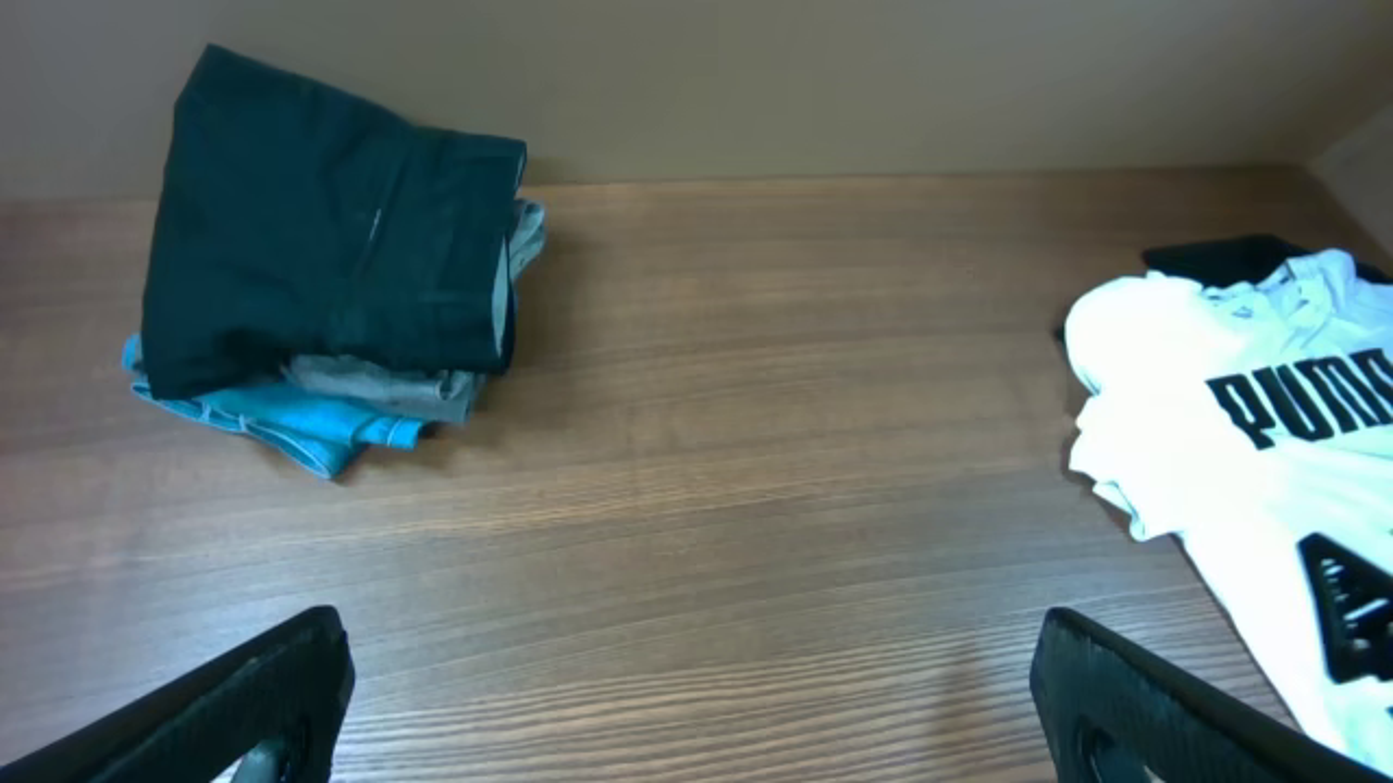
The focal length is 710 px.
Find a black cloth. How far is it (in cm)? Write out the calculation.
Position in the image: (336, 218)
Endpoints: (156, 219), (504, 245)
Apparent size = √((504 − 156)² + (245 − 219)²) = 349 px
Real size ≈ 25.0 cm
Depth = focal length × real size / apparent size = 710 × 25.0 / 349 = 50.9 cm
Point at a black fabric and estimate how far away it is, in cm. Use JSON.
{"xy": [1226, 262], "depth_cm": 79.8}
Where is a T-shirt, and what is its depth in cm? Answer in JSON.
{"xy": [1235, 420], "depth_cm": 68.1}
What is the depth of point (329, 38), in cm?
56.3
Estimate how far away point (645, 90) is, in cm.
65.9
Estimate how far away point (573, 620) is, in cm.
51.1
